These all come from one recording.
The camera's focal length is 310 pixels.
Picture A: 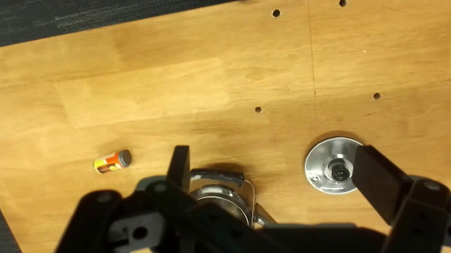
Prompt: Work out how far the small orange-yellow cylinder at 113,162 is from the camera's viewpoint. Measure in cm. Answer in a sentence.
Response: It's about 48.3 cm away.

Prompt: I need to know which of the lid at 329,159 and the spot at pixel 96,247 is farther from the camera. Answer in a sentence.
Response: The lid at 329,159 is deeper.

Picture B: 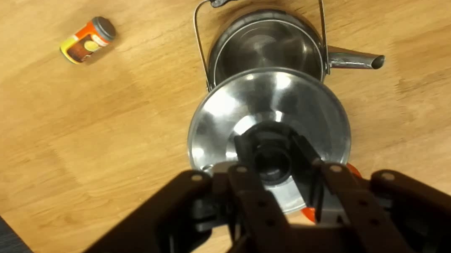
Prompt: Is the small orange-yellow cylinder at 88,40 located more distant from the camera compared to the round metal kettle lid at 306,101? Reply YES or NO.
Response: YES

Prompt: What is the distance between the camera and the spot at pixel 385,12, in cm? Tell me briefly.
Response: 31.6 cm or so.

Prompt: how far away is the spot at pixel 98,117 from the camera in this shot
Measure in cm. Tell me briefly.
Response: Estimated at 38.0 cm.

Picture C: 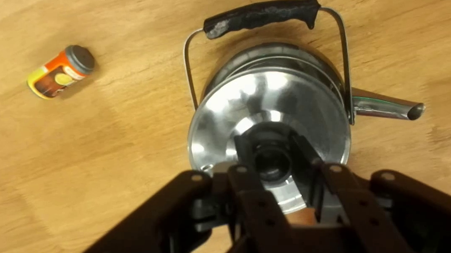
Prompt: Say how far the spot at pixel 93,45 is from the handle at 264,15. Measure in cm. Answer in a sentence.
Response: That's roughly 16.4 cm.

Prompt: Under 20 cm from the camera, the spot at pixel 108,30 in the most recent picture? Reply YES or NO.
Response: NO

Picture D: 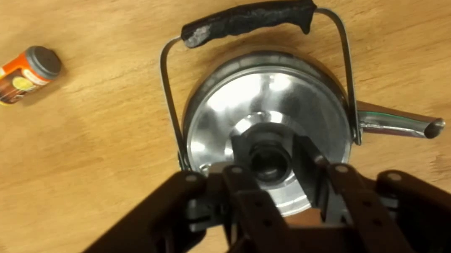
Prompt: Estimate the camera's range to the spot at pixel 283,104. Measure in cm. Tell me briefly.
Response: 16.9 cm, roughly.

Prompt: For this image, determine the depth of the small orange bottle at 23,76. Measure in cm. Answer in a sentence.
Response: It's 22.7 cm away.

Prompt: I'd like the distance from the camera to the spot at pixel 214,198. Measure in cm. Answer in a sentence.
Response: The camera is 11.7 cm from the spot at pixel 214,198.

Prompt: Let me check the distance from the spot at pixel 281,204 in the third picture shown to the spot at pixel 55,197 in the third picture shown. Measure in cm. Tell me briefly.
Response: Around 27.5 cm, point to point.

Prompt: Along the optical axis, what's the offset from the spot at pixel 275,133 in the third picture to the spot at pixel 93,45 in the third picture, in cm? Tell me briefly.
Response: 10.8 cm.

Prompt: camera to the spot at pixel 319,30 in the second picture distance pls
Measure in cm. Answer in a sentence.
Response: I'd estimate 32.6 cm.

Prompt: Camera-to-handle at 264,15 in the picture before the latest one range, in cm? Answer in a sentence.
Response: That's 19.8 cm.

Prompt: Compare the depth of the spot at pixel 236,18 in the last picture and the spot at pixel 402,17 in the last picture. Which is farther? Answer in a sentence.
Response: The spot at pixel 402,17 in the last picture is more distant.

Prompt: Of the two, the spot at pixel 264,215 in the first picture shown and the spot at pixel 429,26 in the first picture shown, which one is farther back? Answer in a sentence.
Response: The spot at pixel 264,215 in the first picture shown sits farther back.

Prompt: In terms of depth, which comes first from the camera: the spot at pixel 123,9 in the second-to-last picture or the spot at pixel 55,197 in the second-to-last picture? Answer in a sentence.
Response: The nearer one is the spot at pixel 123,9 in the second-to-last picture.

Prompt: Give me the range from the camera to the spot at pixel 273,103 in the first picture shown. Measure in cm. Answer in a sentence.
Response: The camera is 44.2 cm from the spot at pixel 273,103 in the first picture shown.

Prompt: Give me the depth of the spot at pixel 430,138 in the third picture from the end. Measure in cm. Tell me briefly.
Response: Close to 37.6 cm.

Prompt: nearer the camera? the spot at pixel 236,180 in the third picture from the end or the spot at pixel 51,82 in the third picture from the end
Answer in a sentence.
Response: Pretty sure it's the spot at pixel 236,180 in the third picture from the end.

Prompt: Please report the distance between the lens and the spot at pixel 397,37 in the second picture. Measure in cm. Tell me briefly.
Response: Depth: 32.6 cm.

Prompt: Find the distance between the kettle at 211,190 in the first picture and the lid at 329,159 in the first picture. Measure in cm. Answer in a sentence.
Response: It's about 17.9 cm.

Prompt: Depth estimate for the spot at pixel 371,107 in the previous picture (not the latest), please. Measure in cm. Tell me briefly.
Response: Maybe 22.5 cm.

